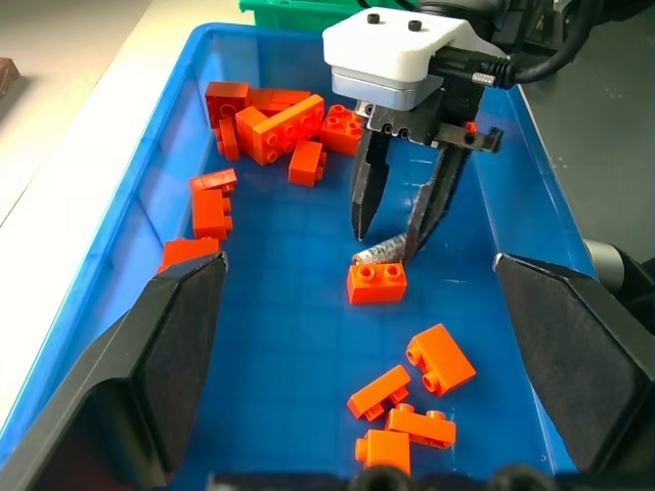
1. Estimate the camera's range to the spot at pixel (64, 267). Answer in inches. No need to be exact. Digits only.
9
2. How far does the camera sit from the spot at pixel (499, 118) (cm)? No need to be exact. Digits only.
27
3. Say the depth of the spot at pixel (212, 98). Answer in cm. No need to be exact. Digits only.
28
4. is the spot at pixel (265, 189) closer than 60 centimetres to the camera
yes
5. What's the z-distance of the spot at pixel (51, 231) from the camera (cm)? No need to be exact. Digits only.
24
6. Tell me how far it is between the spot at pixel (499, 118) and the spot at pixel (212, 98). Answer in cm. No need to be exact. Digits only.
20
